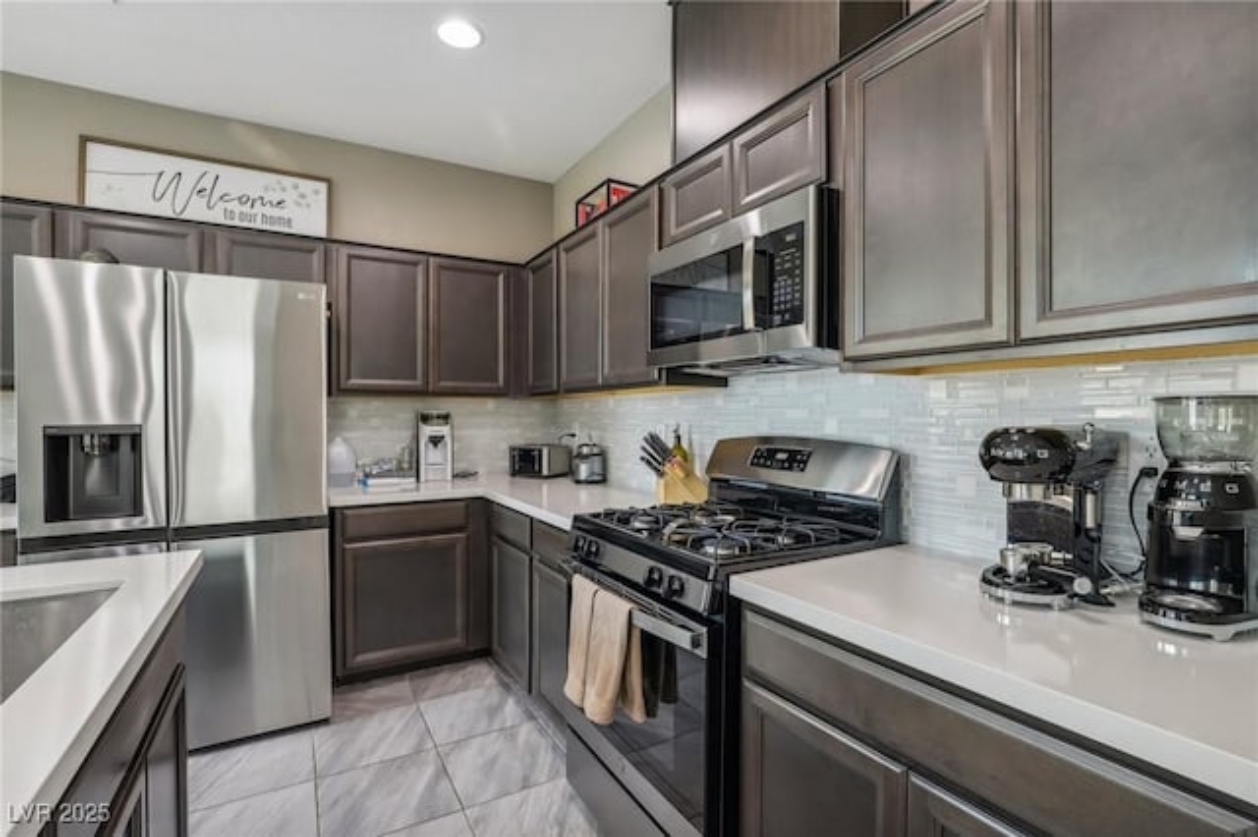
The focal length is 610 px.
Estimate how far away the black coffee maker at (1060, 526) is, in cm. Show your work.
Edge pixels: (1051, 426), (1051, 606)
Actual size ≈ 36.2 cm
Size in pixels = 606 − 426 = 180 px
Distance = focal length × actual size / size in pixels = 610 × 36.2 / 180 = 122.7 cm
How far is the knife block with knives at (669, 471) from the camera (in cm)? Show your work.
Edge pixels: (654, 431), (688, 504)
Actual size ≈ 32.1 cm
Size in pixels = √((688 − 654)² + (504 − 431)²) = 81 px
Distance = focal length × actual size / size in pixels = 610 × 32.1 / 81 = 241.7 cm
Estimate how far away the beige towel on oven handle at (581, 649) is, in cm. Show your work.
Edge pixels: (584, 576), (576, 706)
Actual size ≈ 37.9 cm
Size in pixels = √((584 − 576)² + (706 − 576)²) = 130 px
Distance = focal length × actual size / size in pixels = 610 × 37.9 / 130 = 177.8 cm
